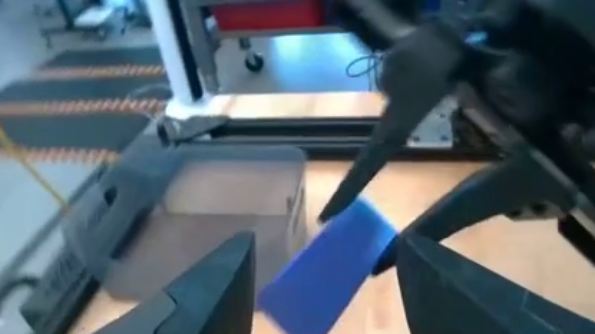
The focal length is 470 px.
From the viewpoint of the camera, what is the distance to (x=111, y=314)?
0.404 metres

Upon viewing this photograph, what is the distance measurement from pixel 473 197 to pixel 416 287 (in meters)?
0.102

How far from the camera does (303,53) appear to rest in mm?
2900

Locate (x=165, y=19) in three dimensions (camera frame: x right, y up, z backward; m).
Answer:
(-0.684, 0.763, -2.399)

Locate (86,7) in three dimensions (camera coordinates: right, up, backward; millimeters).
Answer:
(-1856, 1400, -4050)

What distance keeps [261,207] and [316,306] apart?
35.4 cm

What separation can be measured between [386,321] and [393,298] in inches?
0.95

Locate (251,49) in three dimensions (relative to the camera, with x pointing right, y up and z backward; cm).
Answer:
(-29.1, 73.9, -294.1)

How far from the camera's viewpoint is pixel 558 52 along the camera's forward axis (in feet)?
0.579

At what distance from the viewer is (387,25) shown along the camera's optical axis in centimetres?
20.7

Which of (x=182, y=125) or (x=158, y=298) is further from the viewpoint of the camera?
(x=182, y=125)

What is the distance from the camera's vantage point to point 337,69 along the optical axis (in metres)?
2.642

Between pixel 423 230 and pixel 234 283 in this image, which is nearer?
pixel 234 283

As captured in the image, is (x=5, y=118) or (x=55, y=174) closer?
(x=55, y=174)

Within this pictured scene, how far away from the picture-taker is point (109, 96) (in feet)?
9.500

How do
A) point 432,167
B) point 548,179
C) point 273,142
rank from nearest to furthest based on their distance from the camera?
point 548,179 < point 432,167 < point 273,142

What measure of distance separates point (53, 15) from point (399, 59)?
500.2 centimetres

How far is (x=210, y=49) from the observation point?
250.5cm

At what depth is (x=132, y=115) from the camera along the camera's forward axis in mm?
2615

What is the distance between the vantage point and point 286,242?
0.364m

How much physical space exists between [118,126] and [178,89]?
1.277 feet

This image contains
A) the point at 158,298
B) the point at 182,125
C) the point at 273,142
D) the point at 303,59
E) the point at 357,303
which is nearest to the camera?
the point at 158,298

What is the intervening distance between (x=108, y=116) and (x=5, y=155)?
1.880 feet
